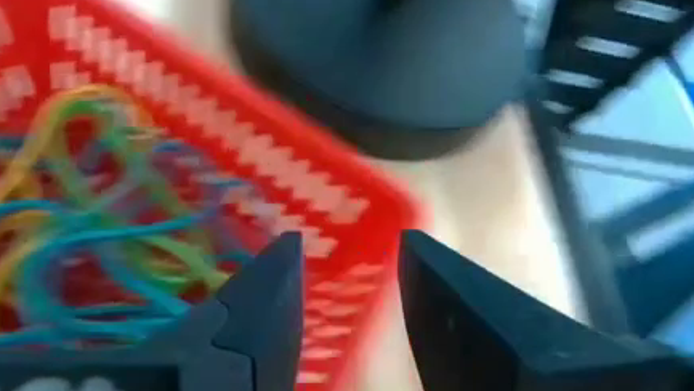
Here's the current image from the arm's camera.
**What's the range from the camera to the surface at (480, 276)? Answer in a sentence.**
Seen from the camera, the surface at (480, 276) lies at a depth of 8.5 centimetres.

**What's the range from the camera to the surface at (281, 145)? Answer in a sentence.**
Seen from the camera, the surface at (281, 145) lies at a depth of 15.8 centimetres.

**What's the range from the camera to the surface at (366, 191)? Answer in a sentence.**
Seen from the camera, the surface at (366, 191) lies at a depth of 15.5 centimetres.

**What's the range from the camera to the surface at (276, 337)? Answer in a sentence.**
Seen from the camera, the surface at (276, 337) lies at a depth of 6.9 centimetres.

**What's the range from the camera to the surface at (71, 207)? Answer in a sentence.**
Seen from the camera, the surface at (71, 207) lies at a depth of 15.3 centimetres.

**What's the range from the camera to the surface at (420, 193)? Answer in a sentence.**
Seen from the camera, the surface at (420, 193) lies at a depth of 22.9 centimetres.

